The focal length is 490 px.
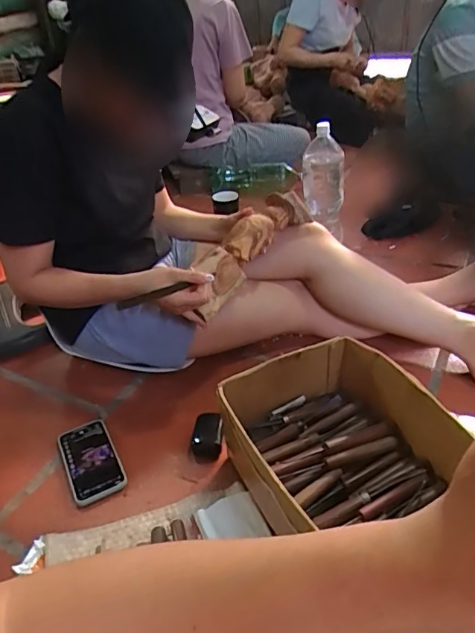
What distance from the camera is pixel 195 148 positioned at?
5.131ft

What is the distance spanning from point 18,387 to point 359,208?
1209 millimetres

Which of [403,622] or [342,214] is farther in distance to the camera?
[342,214]

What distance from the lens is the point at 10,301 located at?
3.382 ft

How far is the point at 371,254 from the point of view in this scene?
1.287 meters

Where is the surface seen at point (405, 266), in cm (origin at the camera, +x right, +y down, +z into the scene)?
(42.8, -12.8, 125.1)

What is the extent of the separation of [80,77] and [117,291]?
312 millimetres

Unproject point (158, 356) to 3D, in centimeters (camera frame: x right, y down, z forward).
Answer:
(-14.6, 7.4, 91.1)

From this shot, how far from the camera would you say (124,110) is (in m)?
0.848

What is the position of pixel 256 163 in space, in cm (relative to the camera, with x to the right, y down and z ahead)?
(6.5, -52.3, 168.0)

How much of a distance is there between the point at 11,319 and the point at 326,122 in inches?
32.20

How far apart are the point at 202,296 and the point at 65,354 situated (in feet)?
1.200

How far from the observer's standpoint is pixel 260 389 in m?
0.715

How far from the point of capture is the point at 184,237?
103.5 cm

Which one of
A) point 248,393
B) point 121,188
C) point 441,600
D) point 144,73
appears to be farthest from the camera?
point 121,188

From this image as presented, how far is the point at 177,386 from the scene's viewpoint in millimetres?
916

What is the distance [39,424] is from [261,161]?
1.183 meters

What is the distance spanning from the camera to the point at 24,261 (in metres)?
0.801

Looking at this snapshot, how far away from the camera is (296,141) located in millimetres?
1674

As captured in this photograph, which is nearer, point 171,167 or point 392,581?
point 392,581

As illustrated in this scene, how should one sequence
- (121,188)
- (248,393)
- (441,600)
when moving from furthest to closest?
(121,188) → (248,393) → (441,600)

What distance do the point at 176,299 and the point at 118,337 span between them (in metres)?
0.206

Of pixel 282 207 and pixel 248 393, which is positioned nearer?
pixel 248 393
